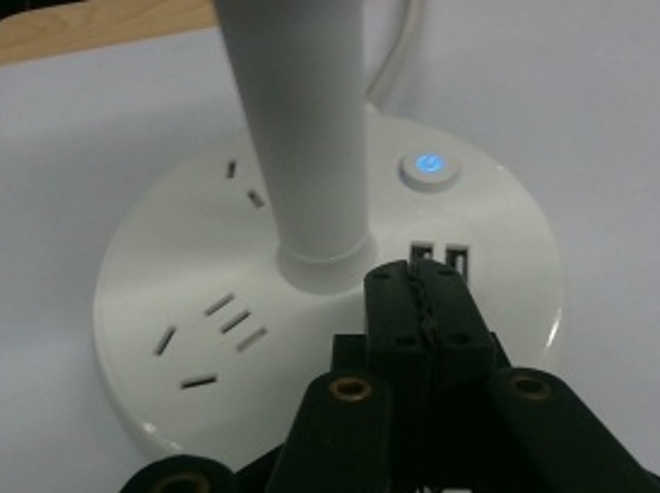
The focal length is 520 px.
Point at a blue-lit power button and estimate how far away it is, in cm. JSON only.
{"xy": [432, 169], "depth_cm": 14.3}
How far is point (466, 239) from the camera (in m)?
0.131
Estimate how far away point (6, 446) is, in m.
0.138
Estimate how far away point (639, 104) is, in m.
0.204
